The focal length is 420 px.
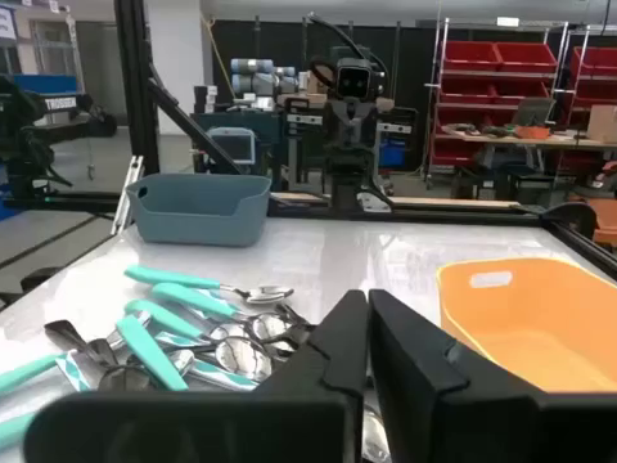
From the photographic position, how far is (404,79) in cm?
432.7

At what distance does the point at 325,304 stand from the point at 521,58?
456.2 cm

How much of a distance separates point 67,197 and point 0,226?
2.68 metres

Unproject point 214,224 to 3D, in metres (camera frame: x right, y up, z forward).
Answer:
(-0.135, 0.010, 0.604)

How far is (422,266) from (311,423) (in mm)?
561

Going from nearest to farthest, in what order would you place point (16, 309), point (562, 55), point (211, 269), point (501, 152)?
point (16, 309), point (211, 269), point (501, 152), point (562, 55)

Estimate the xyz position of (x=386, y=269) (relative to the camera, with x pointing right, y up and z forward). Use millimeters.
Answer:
(106, -52, 561)

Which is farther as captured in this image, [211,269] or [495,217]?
[495,217]

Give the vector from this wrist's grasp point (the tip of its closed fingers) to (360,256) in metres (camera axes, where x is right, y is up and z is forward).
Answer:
(0.061, -0.018, 0.493)

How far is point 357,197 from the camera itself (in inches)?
30.71

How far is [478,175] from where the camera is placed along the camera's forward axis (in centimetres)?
304.1

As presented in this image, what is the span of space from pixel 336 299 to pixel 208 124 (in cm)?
244.5

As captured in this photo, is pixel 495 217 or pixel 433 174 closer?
pixel 495 217

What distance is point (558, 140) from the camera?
2.86 meters

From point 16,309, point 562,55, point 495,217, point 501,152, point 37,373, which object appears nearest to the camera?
point 37,373

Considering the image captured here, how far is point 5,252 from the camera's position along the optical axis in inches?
98.72

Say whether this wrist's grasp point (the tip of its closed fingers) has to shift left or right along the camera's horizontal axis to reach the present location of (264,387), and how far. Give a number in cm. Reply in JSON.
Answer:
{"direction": "left", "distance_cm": 2.1}

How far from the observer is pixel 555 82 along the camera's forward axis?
4.18 meters

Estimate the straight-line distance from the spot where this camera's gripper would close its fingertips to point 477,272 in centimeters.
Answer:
30.9

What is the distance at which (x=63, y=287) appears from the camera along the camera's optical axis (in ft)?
1.61

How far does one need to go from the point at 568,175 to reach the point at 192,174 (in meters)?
3.37

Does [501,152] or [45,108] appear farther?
[501,152]

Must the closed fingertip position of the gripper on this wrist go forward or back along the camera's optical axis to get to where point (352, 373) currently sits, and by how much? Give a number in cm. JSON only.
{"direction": "back", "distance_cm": 4.6}

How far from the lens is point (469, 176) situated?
10.116 feet

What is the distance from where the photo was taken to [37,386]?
338mm

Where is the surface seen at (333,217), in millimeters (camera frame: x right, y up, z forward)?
(47, 24, 757)

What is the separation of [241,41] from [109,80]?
1.59m
